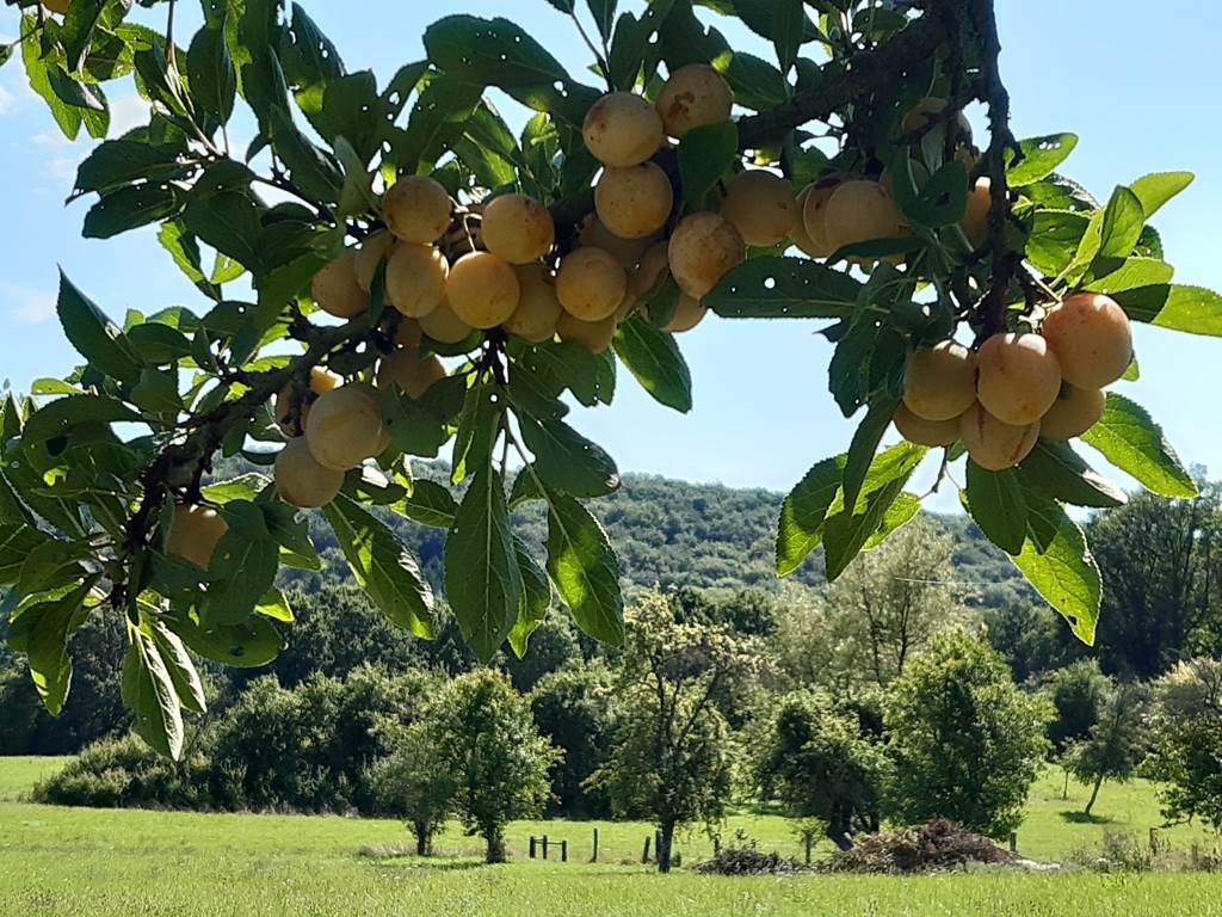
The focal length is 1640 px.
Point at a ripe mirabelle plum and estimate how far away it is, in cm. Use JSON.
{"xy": [1090, 339], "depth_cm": 46.1}
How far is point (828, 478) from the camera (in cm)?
48.5
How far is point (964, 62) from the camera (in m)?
0.473
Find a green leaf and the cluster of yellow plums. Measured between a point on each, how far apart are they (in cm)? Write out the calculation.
Green leaf: at (485, 566), depth ≈ 48.1 cm
Cluster of yellow plums: at (1019, 385), depth ≈ 46.0 cm
Offset in the image plane ≈ 16.0 cm
Depth offset = 48.1 - 46.0 = 2.1 cm
Distance = sqrt(offset in the image plane^2 + depth offset^2) = sqrt(16.0^2 + 2.1^2) = 16.1 cm
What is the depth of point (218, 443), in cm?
48.5
